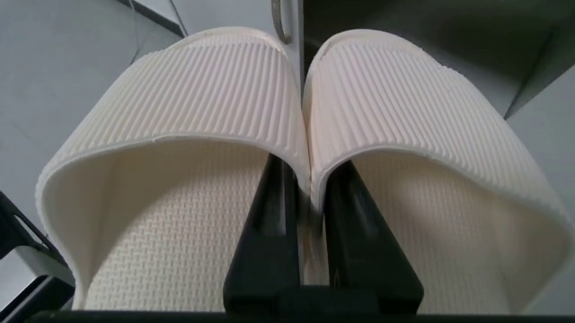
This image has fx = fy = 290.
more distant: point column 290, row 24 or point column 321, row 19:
point column 321, row 19
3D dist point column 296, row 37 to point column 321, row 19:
9.3 cm
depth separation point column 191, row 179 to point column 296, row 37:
30.4 cm
